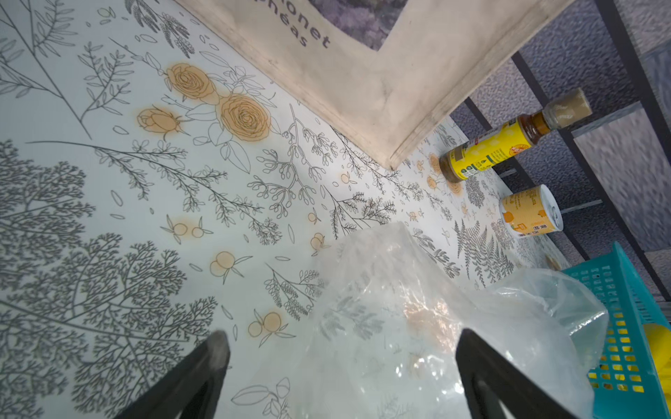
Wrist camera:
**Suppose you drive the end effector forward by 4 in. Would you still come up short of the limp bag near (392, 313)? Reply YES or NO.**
NO.

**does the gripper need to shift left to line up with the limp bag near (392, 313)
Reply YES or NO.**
NO.

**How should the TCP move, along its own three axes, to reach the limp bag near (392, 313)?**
1.9 in to the right / 3.4 in down / 3.4 in forward.

